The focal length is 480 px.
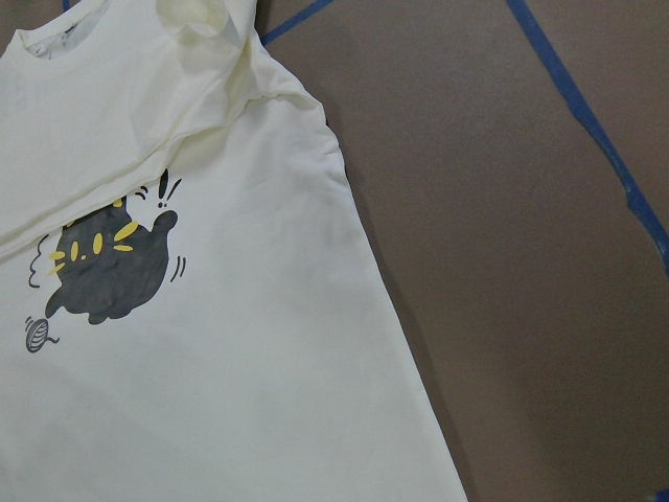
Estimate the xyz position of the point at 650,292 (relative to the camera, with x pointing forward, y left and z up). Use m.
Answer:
(0.256, -0.167, -0.023)

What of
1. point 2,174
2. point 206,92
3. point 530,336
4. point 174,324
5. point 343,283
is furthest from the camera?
point 2,174

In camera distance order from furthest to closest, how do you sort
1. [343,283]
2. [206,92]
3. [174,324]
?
[206,92] → [174,324] → [343,283]

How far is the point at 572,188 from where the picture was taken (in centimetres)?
28.4

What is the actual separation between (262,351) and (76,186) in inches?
10.47

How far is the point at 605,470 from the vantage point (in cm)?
24.5

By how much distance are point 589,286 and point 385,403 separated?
136 mm

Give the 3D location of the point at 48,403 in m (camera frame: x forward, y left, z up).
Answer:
(0.409, 0.244, -0.131)

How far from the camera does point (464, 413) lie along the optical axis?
0.915ft

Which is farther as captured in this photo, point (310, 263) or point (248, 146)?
point (248, 146)

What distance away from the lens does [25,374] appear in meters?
0.429

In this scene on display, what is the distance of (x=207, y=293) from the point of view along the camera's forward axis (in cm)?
37.1

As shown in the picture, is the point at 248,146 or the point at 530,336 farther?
the point at 248,146

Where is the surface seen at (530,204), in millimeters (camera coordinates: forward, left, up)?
(292, -117, 27)

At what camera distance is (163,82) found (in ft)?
1.481

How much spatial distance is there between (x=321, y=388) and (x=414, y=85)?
0.719ft

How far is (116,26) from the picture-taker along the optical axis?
0.506 m

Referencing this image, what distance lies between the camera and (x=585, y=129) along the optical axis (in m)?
0.288

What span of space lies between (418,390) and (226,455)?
0.144 meters

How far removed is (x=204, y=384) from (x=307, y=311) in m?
0.097

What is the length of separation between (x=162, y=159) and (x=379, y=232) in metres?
0.215

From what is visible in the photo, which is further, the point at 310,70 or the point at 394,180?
the point at 310,70

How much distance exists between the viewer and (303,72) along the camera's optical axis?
38.9cm
